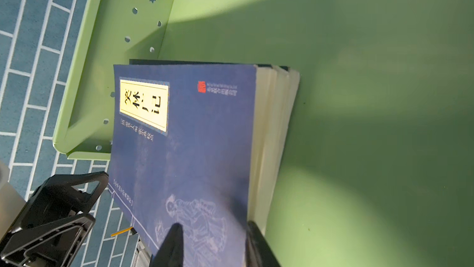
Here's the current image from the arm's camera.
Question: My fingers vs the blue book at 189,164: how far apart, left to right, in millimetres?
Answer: left: 10

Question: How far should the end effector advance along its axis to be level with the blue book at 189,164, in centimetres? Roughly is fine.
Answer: 4

